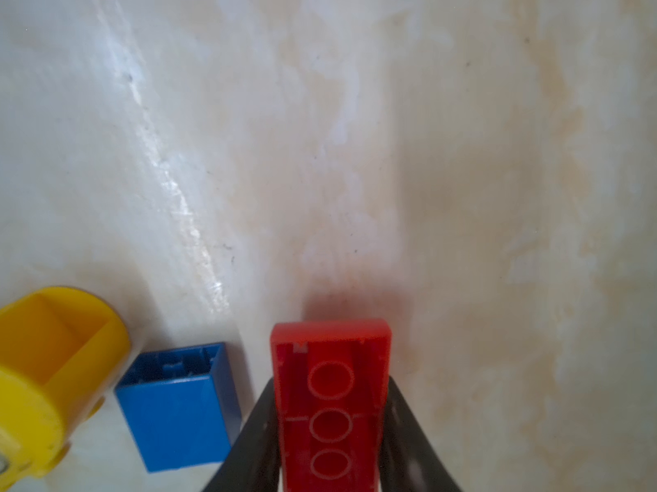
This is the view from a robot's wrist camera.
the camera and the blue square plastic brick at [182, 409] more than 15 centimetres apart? No
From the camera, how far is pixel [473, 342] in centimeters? About 11.8 centimetres
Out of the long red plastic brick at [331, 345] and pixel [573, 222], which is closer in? The long red plastic brick at [331, 345]
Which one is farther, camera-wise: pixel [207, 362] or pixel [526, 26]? Pixel [207, 362]
